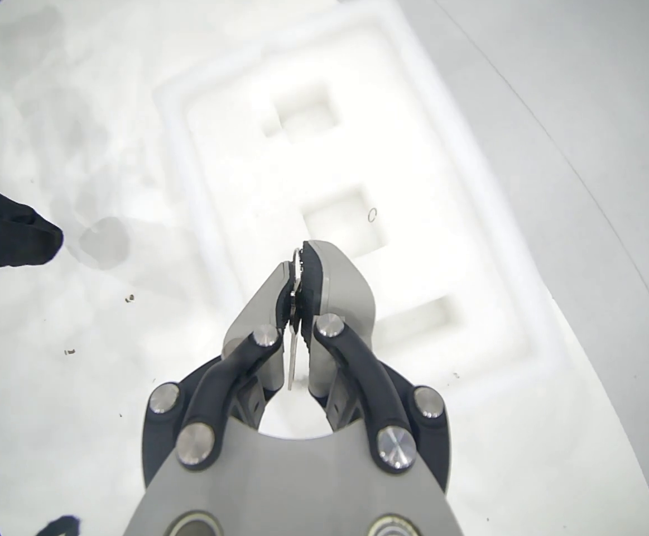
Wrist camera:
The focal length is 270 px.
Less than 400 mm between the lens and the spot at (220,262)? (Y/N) Y
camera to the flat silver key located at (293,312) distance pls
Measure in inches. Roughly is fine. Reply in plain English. From where the picture was taken, the flat silver key located at (293,312) is about 5 in away.
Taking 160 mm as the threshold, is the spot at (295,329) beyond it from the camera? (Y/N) N
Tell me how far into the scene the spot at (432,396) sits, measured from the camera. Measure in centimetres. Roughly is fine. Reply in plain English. The camera sees the spot at (432,396) at a depth of 7 cm.
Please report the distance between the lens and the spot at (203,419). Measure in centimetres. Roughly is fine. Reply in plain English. The range from the camera to the spot at (203,419) is 6 cm.
